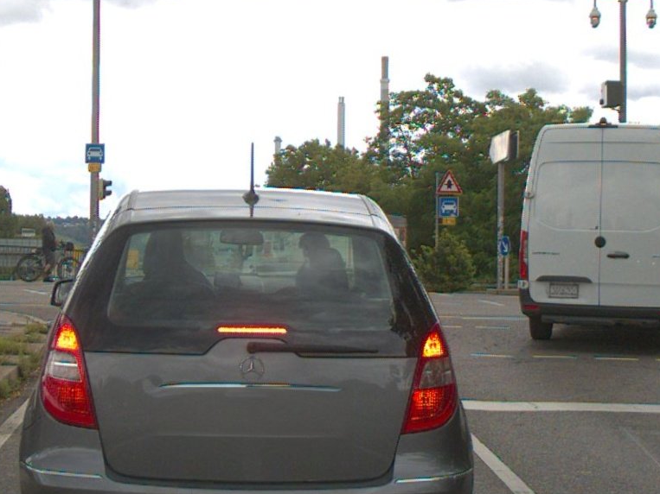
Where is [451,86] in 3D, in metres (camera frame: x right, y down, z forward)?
(6.61, -8.33, 76.02)

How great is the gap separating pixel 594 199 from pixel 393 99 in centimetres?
6131

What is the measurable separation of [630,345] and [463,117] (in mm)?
55994

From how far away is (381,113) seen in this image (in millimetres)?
77159

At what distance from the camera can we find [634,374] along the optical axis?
13.8 metres

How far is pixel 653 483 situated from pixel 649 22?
22.9 meters

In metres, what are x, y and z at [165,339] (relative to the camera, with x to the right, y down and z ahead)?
(-0.61, 0.32, 5.12)

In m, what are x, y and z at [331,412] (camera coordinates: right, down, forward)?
(0.01, 0.58, 5.20)

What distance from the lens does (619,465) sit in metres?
8.65

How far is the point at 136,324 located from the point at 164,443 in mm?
462

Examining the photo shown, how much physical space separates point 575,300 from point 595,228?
0.84m

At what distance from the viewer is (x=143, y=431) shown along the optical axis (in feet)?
16.4

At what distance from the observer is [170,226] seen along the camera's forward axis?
206 inches

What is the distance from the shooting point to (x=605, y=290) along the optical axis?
16.2 metres

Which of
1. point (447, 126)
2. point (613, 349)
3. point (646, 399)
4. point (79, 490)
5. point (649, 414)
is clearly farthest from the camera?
point (447, 126)

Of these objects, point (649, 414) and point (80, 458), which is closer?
point (80, 458)

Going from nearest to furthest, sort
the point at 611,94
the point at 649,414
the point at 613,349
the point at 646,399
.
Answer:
the point at 649,414 < the point at 646,399 < the point at 613,349 < the point at 611,94

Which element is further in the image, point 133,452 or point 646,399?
point 646,399

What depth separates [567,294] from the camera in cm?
1636

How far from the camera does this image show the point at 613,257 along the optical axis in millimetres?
16202

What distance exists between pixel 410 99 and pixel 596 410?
2533 inches

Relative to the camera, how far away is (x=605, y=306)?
1615cm

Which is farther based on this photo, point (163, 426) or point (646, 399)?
point (646, 399)
